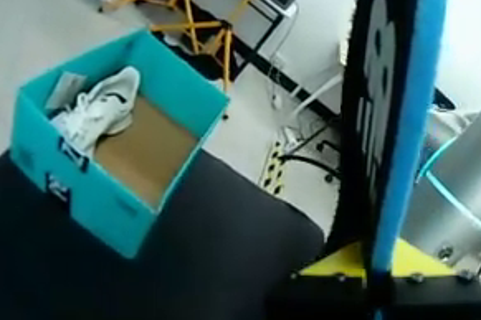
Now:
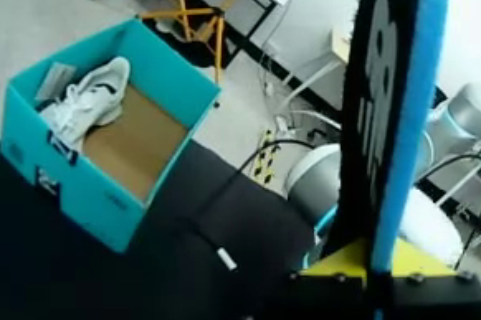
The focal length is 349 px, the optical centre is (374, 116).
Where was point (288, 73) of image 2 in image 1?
[296, 85]
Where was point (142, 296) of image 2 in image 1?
[152, 302]
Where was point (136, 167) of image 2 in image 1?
[146, 175]
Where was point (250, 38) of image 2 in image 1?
[258, 51]
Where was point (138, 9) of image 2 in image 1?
[145, 22]
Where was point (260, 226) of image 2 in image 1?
[270, 235]
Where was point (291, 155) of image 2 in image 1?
[301, 167]
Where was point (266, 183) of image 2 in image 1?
[276, 194]
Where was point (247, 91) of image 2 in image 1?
[255, 104]
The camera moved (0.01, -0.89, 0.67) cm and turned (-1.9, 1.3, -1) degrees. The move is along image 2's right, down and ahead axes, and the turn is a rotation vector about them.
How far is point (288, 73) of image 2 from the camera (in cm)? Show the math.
In image 1: (296, 85)
Lens distortion: small
With the camera's turn undone = (296, 85) rotated by (1.9, -1.3, 1) degrees = (288, 72)
Disparity in y = 72 - 73 = -1 px, too small to triangulate
Depth by eye: about 345.8 cm
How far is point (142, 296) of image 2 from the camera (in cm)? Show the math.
In image 1: (152, 302)
Lens distortion: too large to triangulate
Depth by eye: about 39.9 cm
